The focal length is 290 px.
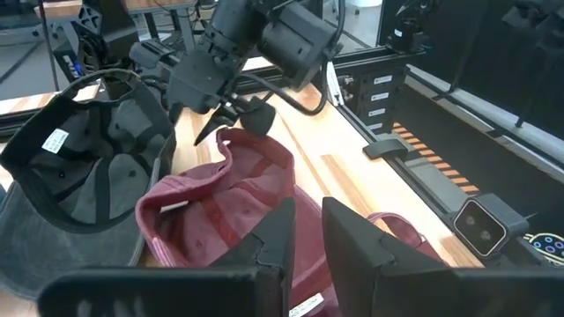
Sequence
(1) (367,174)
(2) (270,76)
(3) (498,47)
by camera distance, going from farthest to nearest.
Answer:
(3) (498,47), (2) (270,76), (1) (367,174)

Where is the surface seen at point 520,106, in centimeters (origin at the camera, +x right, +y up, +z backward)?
(150.3, 34.9, -179.1)

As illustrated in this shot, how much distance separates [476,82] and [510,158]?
0.65 meters

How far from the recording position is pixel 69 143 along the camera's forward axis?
0.38 m

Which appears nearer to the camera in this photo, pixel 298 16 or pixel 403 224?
pixel 403 224

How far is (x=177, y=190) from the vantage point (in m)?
0.28

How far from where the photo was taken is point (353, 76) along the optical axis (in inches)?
24.20

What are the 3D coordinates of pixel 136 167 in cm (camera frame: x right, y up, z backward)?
(-20.3, -0.9, -39.1)

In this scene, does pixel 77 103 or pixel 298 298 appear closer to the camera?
pixel 298 298

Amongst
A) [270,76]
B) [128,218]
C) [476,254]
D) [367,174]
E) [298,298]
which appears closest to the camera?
[298,298]

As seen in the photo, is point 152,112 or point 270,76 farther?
point 270,76

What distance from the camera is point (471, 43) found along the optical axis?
6.352 feet

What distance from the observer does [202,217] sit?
0.31 m

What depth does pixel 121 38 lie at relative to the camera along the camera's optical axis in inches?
17.80

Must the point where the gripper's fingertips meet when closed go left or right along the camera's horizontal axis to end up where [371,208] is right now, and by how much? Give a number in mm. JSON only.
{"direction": "right", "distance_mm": 94}

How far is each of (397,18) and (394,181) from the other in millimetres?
436

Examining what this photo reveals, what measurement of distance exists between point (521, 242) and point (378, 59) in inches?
18.50

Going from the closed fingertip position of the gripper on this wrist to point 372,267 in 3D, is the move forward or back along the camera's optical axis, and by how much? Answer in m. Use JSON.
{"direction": "back", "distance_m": 0.048}

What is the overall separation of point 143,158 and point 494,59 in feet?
7.31

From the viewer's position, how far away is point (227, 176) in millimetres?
327

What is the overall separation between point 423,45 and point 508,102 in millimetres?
1703

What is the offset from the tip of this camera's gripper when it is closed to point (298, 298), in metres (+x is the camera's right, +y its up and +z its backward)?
(0.000, -0.074, -0.083)

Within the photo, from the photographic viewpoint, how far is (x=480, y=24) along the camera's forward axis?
184.3cm

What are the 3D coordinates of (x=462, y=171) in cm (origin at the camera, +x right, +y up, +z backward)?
(102.2, -5.9, -162.1)

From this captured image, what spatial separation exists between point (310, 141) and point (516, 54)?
1953 millimetres

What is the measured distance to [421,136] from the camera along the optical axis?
6.199 feet

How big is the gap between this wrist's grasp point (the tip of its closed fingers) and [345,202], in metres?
0.25
